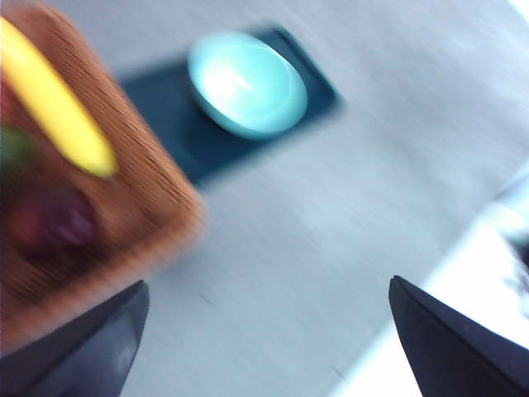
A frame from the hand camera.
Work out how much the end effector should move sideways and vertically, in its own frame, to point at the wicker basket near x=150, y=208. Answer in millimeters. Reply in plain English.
In the gripper frame, pointing the fingers straight at the wicker basket near x=150, y=208 calls for a shift of 119 mm to the left and 67 mm down.
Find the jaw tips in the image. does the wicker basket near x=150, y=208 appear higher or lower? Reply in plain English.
The wicker basket near x=150, y=208 is higher in the image.
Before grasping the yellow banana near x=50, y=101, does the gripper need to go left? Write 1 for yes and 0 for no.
1
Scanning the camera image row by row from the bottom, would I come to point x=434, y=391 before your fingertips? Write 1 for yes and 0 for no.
1.
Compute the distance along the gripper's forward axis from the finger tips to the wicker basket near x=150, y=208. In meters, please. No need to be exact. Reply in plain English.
The wicker basket near x=150, y=208 lies ahead of the gripper tips, along the gripper axis, by 0.24 m.
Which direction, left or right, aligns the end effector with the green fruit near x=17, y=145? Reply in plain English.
The side of the gripper that the green fruit near x=17, y=145 is on is the left.
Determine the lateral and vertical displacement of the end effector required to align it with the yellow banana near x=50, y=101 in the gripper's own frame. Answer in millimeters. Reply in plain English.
To line the gripper up with the yellow banana near x=50, y=101 in its own frame, it should move 201 mm to the left and 34 mm up.
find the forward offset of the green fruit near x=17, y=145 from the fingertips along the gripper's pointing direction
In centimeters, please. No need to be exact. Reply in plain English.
The approach depth from the fingertips to the green fruit near x=17, y=145 is about 21 cm.
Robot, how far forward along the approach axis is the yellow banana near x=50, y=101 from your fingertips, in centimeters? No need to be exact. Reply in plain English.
Counting only the direction the gripper points, the yellow banana near x=50, y=101 is ahead of the jaw tips by 25 cm.
